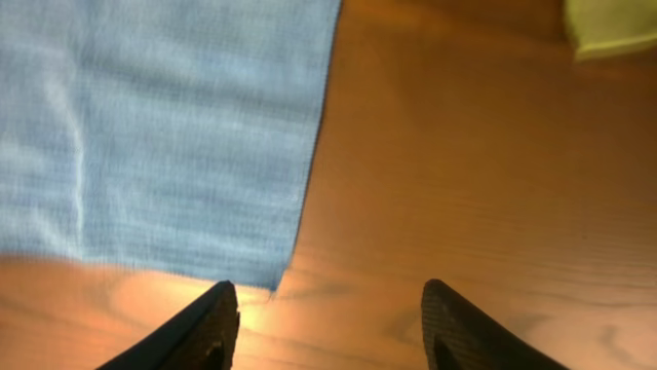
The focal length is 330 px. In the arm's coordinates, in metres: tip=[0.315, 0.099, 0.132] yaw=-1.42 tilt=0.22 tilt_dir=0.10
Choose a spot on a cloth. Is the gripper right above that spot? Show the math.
Cloth: pixel (162, 90)
Where the gripper would land: (324, 190)
Error right in the picture ≈ -0.107 m
Error up in the picture ≈ 0.068 m
Picture right, in the arm's axes = (cos(yaw), sin(yaw)) = (cos(-1.42), sin(-1.42)) = (0.150, -0.989)
Picture up, in the arm's axes = (-sin(yaw), cos(yaw)) = (0.989, 0.150)
Move = error right × picture right + error up × picture up = -0.107 × (0.150, -0.989) + 0.068 × (0.989, 0.150) = (0.051, 0.116) m
Target = tip + move = (0.315, 0.099) + (0.051, 0.116) = (0.366, 0.215) m
Distance to move = √(0.051² + 0.116²) = 0.127 m
Lined up (within 0.02 m)? 0.127 ≥ 0.02, so no
